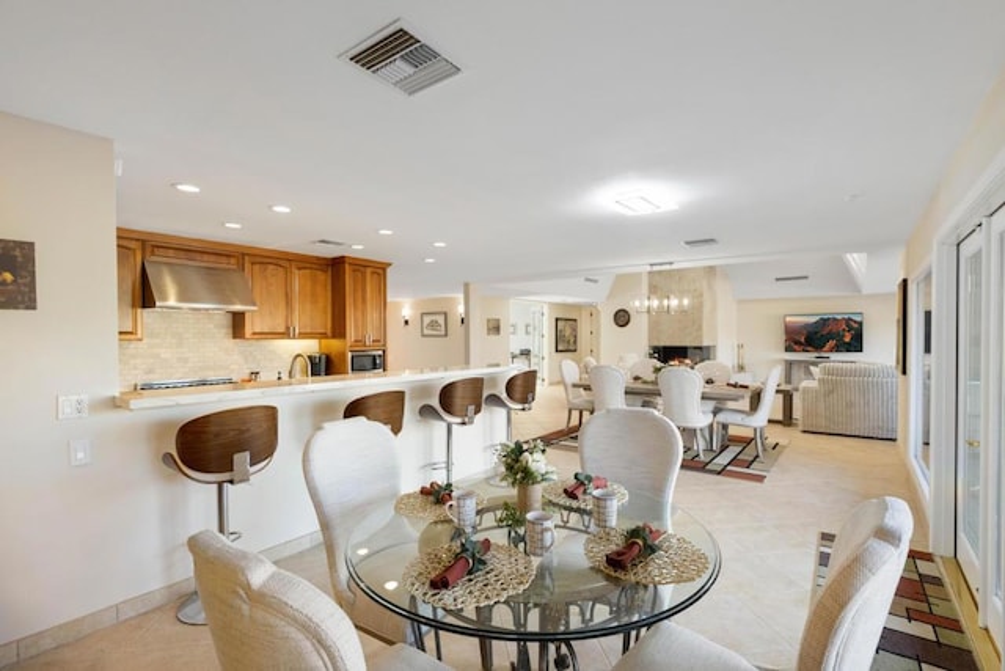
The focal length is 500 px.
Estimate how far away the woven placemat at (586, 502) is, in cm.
197.3
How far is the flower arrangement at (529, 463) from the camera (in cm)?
177.4
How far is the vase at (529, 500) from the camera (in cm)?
181.9
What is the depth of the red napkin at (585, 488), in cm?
196.3
